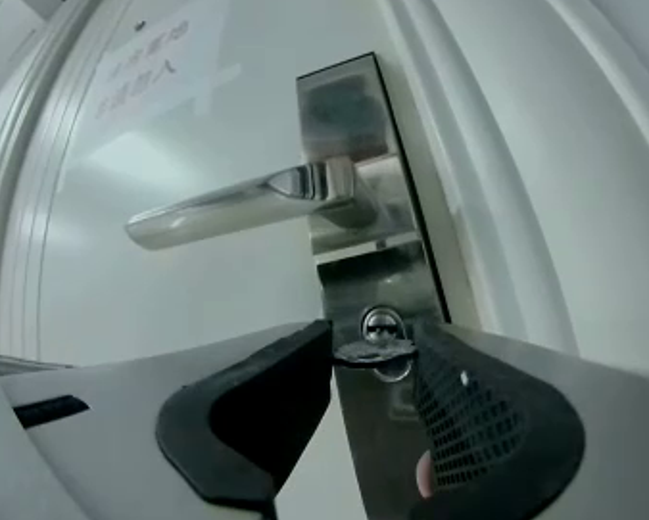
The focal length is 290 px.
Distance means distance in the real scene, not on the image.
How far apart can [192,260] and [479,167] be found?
0.203 m

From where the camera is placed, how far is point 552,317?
0.327ft

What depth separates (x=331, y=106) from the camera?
0.601 ft

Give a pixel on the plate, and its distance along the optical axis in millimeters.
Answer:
(352, 127), 173 millimeters

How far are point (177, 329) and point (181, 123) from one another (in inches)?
7.40

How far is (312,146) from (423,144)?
75 millimetres

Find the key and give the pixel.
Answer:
(373, 354)

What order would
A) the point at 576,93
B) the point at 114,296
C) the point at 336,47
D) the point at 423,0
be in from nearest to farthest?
the point at 576,93 < the point at 423,0 < the point at 336,47 < the point at 114,296

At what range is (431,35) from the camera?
13.1 cm

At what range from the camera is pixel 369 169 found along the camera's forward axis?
163 mm

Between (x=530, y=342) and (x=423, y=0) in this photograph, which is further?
(x=423, y=0)

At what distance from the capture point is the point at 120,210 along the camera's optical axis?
267 millimetres

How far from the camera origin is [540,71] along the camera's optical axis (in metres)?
0.096

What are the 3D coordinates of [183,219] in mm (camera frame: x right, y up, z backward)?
(-71, 18, -141)

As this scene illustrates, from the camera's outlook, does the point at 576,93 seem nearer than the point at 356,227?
Yes

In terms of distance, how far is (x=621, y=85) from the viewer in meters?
0.073

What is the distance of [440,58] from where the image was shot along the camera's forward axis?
12.8 cm

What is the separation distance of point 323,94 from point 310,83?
2.1cm

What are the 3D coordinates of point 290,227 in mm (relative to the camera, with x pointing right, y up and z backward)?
(-22, 21, -188)
